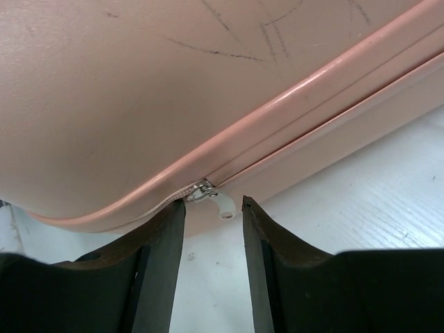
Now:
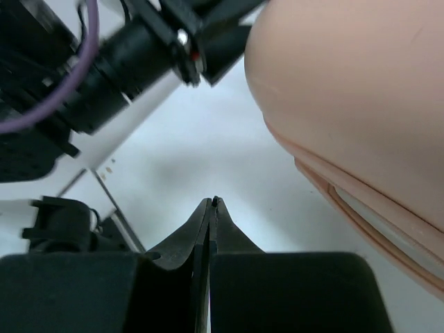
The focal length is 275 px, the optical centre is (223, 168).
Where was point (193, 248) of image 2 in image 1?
on the gripper
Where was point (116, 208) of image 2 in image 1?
out of view
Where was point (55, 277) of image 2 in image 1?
on the gripper
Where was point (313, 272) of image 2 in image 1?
on the gripper
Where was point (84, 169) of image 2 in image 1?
out of view
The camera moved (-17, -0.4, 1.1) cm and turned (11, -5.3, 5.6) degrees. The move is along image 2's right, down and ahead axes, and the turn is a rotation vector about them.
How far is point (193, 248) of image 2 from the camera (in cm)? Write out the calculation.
Same point in image 1: it moves with the camera, so can't triangulate
Depth ≈ 8.2 cm
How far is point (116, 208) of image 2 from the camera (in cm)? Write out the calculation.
Same point in image 1: out of view, so can't triangulate
Depth ≈ 50.9 cm
